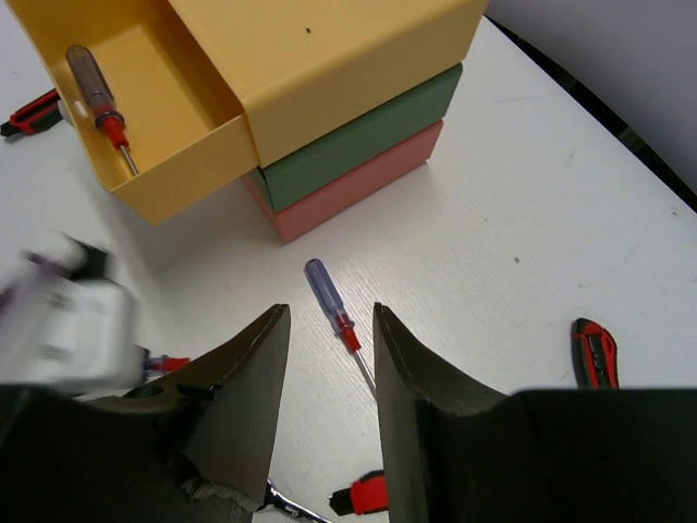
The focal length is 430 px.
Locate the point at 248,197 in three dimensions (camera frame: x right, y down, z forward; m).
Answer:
(-0.113, -0.079, 0.482)

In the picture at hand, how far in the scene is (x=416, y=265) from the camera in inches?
18.15

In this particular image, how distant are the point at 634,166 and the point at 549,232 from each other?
151 mm

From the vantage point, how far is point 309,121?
305 millimetres

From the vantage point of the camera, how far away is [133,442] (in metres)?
0.048

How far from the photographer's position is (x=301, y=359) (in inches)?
16.61

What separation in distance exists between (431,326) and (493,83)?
1.108 ft

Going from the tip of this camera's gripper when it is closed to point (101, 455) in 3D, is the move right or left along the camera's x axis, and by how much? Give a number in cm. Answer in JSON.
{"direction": "left", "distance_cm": 1.9}

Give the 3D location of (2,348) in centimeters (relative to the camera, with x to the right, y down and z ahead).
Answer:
(-13.5, 3.1, 16.4)

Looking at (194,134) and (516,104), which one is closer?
(194,134)

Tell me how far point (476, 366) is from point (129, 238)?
39.0 centimetres

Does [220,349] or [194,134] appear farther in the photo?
[194,134]

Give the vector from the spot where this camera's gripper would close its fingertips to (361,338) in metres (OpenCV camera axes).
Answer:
(0.019, 0.054, 0.282)

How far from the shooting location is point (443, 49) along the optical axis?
1.083 ft

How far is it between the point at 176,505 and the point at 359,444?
361mm

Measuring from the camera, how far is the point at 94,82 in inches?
12.79

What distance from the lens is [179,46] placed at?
1.167ft

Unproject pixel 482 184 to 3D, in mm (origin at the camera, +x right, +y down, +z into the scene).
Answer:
(157, -98, 499)

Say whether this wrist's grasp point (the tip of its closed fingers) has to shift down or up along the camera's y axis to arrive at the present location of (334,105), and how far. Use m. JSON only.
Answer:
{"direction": "up", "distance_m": 0.134}

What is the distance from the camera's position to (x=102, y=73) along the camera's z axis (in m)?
0.345

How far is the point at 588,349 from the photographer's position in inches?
16.47

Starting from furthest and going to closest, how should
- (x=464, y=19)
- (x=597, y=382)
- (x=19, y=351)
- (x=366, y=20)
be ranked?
(x=597, y=382), (x=464, y=19), (x=366, y=20), (x=19, y=351)

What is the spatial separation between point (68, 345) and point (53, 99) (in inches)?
18.51

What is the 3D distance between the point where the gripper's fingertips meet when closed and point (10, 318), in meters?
0.131

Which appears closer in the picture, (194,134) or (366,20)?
(366,20)

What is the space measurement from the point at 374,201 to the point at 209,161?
0.781 feet

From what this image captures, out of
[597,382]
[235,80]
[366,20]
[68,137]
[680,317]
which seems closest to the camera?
[235,80]
